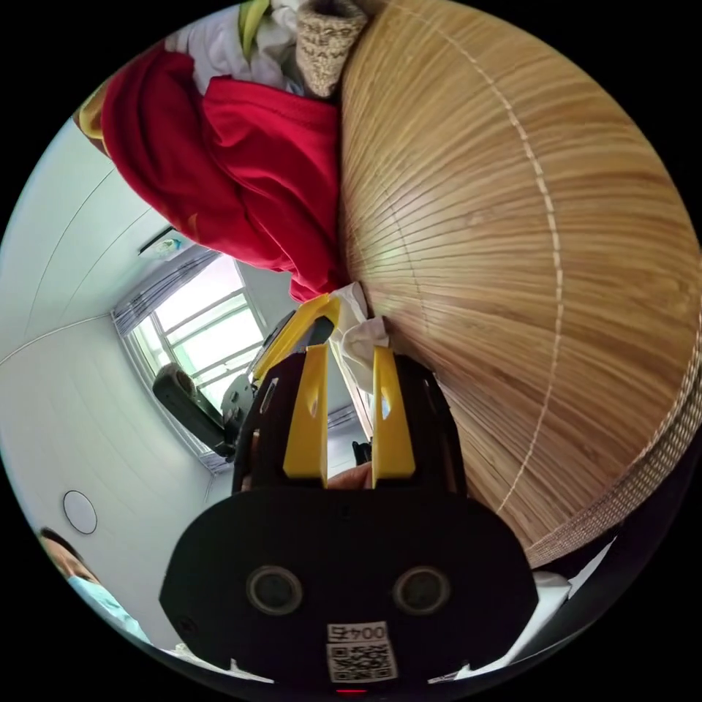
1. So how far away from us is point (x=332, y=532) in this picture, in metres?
In this image, the depth of point (x=332, y=532) is roughly 0.040 m.
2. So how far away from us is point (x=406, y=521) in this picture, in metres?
In this image, the depth of point (x=406, y=521) is roughly 0.042 m.
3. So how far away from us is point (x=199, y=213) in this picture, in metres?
In this image, the depth of point (x=199, y=213) is roughly 0.181 m.
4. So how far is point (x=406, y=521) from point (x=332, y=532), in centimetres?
The 3D distance between point (x=406, y=521) and point (x=332, y=532) comes to 1.9 cm.
